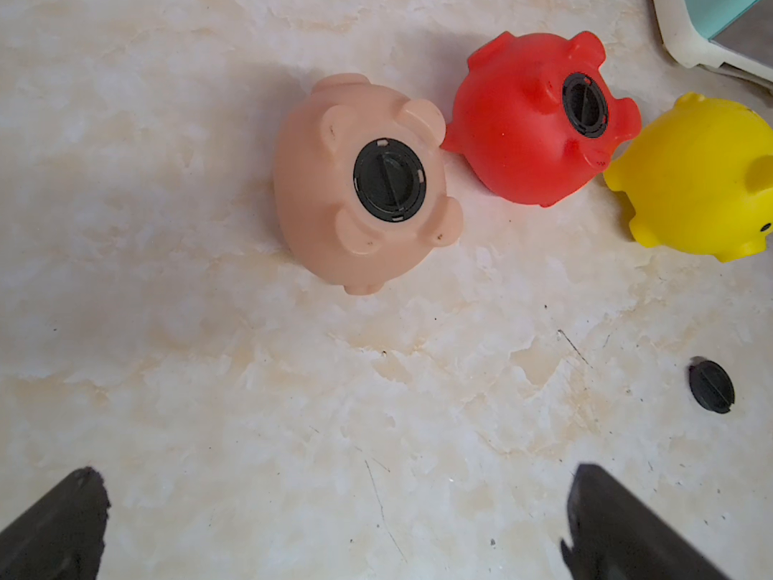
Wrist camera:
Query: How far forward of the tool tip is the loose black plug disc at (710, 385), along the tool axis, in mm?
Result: approx. 224 millimetres
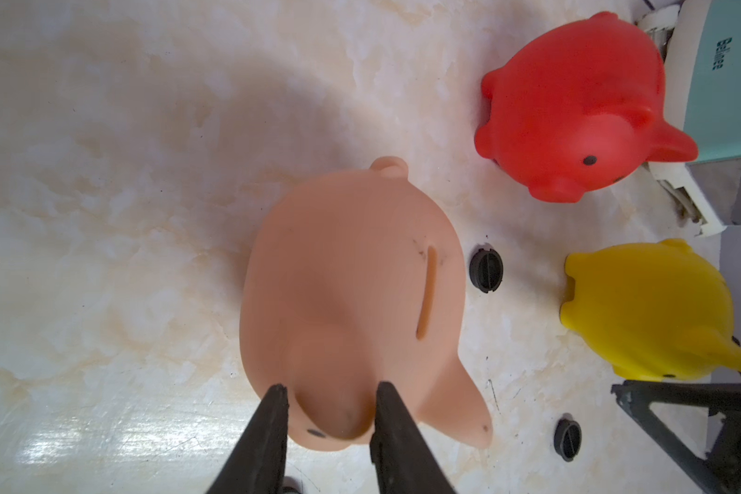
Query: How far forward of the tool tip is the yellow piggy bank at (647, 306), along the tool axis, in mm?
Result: approx. 140 millimetres
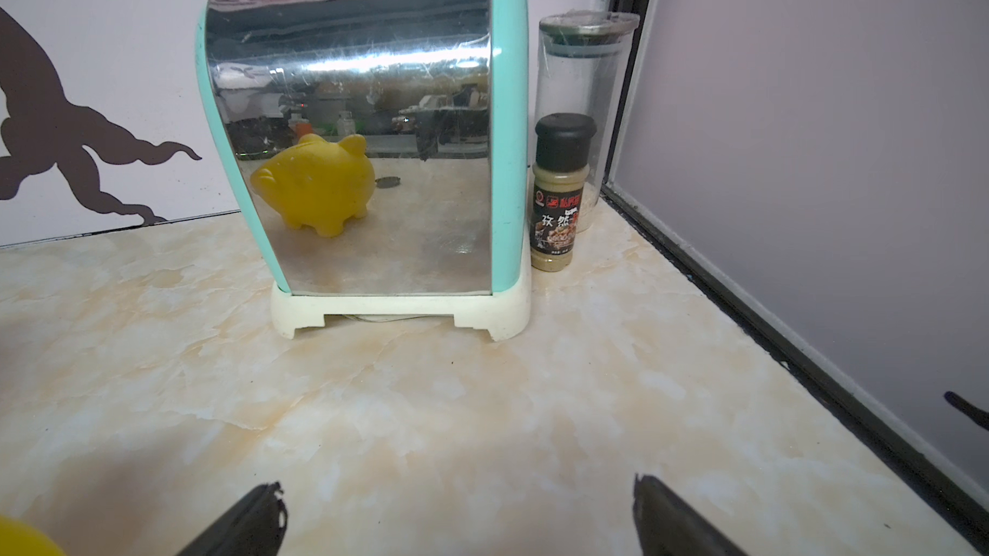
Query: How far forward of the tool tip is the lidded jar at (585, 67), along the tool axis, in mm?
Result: approx. 239 millimetres
